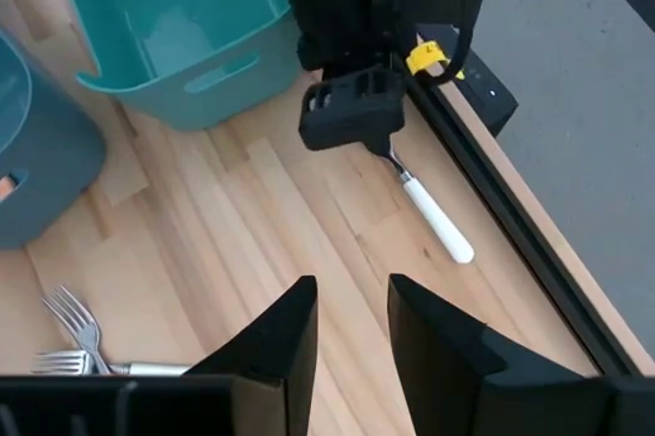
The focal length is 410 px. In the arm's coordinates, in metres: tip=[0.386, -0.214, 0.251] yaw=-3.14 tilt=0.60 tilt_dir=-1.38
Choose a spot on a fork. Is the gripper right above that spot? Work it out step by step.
Fork: at (435, 224)
Going straight down, the gripper lands at: (367, 306)
Error right in the picture: about 0.059 m
Error up in the picture: about 0.069 m
Picture right, in the arm's axes = (cos(yaw), sin(yaw)) = (cos(-3.14), sin(-3.14)) = (-1.000, -0.002)
Picture up, in the arm's axes = (-sin(yaw), cos(yaw)) = (0.002, -1.000)
Move = error right * picture right + error up * picture up = 0.059 * (-1.000, -0.002) + 0.069 * (0.002, -1.000) = (-0.059, -0.069) m
Target = tip + move = (0.386, -0.214) + (-0.059, -0.069) = (0.327, -0.283) m
Length of the move = sqrt((-0.059)^2 + (-0.069)^2) = 0.091 m
Lined up (within 0.02 m)? 0.091 >= 0.02, so no
